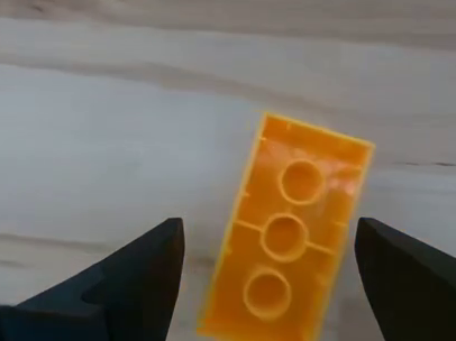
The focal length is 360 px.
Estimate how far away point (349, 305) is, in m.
0.121
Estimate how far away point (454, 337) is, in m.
0.065
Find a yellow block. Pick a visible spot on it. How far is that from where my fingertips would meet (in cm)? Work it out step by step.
Where the fingertips would meet: at (272, 234), depth: about 10.9 cm
Yellow block: at (285, 236), depth: about 10.3 cm
Ahead = object depth - fingertip depth = 10.3 - 10.9 = -0.6 cm
Right of the fingertips: about 0.3 cm
Down from the fingertips: about -0.1 cm
Straight-line distance = sqrt(ahead^2 + right^2 + down^2) = sqrt((-0.6)^2 + 0.3^2 + (-0.1)^2) = 0.7 cm
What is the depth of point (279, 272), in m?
0.101
